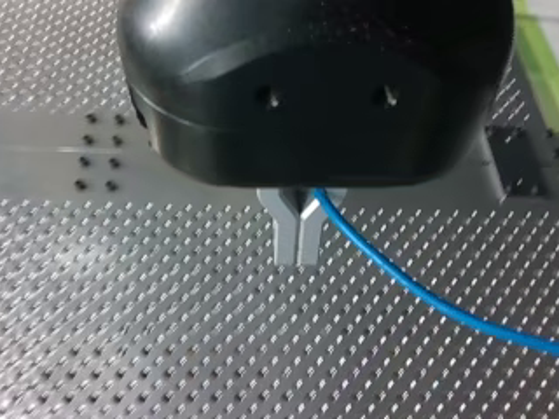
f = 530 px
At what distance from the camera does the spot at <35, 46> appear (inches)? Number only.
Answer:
25.0
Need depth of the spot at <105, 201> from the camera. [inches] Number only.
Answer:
20.8
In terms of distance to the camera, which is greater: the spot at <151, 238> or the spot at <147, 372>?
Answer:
spot at <151, 238>
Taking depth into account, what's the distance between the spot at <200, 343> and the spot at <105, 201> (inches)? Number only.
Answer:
7.0
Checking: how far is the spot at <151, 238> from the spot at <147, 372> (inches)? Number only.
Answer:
5.1
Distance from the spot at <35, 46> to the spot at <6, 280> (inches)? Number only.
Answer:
12.1
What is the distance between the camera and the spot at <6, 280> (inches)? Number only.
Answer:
18.7
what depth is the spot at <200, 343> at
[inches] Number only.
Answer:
18.2
